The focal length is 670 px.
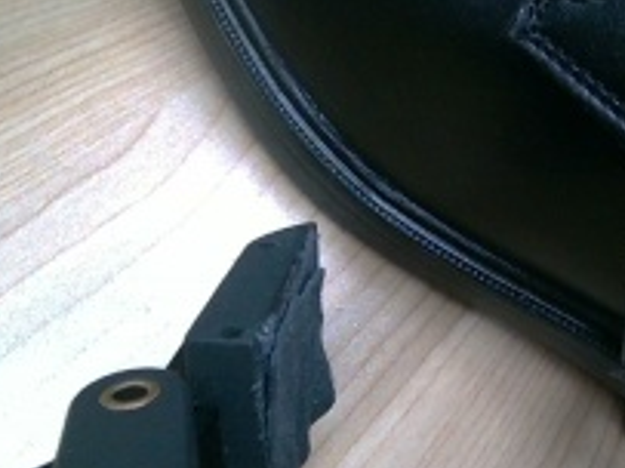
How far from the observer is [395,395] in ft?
0.43

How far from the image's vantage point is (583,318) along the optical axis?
111 millimetres

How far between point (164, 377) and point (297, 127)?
0.07 m

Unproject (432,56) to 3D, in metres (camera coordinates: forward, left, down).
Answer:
(0.114, -0.021, -0.030)

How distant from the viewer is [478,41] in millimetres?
107

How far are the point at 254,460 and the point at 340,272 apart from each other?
0.220 feet

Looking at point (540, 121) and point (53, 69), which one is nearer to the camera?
point (540, 121)

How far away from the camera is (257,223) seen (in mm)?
141

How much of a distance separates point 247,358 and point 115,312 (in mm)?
63

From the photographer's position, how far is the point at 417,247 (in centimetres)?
13.2

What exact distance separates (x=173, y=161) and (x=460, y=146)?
0.196 feet

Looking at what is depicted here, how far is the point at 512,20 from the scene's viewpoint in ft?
0.34

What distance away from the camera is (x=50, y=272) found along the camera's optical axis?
0.13 meters

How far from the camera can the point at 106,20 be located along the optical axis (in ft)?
0.51

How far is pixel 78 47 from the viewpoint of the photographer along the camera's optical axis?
150mm

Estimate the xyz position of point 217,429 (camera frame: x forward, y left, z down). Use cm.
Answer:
(7.6, 1.0, 2.2)

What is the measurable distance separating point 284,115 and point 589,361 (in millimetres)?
76

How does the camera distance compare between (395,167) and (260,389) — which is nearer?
(260,389)

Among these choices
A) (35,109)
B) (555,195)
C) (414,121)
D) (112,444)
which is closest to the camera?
(112,444)

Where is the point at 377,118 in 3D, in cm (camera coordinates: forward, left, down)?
(12.7, -1.3, -2.2)

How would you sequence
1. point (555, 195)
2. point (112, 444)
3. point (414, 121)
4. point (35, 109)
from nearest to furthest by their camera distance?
point (112, 444), point (555, 195), point (414, 121), point (35, 109)

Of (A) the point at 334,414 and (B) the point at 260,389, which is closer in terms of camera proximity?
(B) the point at 260,389

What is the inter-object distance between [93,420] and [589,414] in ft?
0.35
